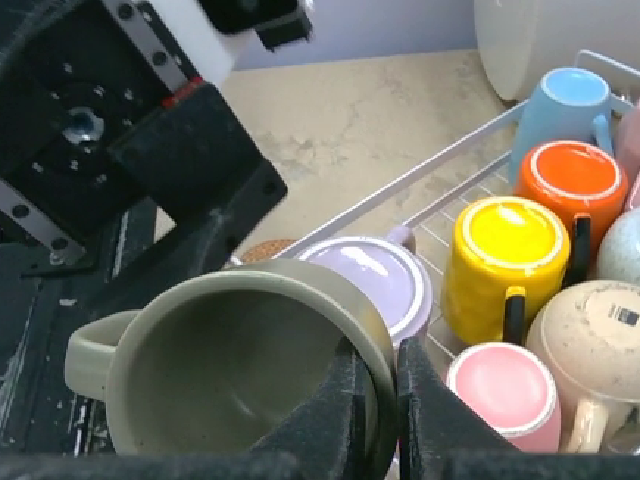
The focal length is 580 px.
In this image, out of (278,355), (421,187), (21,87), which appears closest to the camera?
(278,355)

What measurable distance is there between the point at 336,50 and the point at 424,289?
56.1 cm

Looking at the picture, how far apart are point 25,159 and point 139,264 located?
58 millimetres

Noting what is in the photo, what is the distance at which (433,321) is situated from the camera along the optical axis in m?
0.500

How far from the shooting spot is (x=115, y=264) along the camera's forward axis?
0.589m

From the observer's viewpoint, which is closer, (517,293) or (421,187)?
(517,293)

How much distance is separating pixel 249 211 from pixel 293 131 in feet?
1.540

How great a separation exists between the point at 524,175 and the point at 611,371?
17.9cm

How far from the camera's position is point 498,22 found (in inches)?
26.53

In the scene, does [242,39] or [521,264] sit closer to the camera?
[242,39]

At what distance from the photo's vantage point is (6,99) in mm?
209

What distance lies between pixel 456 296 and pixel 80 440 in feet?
1.015

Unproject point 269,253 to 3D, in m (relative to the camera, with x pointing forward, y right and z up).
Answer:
(0.570, -0.047, -0.014)

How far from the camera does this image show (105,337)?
146 mm

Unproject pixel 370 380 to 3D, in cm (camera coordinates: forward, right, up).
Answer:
(12.1, 1.1, -3.0)

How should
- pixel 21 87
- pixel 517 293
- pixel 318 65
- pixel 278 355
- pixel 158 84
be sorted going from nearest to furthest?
pixel 278 355 < pixel 21 87 < pixel 158 84 < pixel 517 293 < pixel 318 65

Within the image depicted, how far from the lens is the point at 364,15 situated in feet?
2.649

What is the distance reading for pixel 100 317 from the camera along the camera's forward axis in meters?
0.240

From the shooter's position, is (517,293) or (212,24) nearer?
(212,24)

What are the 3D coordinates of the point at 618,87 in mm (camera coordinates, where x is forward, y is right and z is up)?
(535, 287, 147)

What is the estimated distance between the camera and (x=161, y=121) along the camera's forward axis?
24.3 cm

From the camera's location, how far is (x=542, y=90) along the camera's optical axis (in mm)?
479

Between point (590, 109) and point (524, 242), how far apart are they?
15.4 centimetres
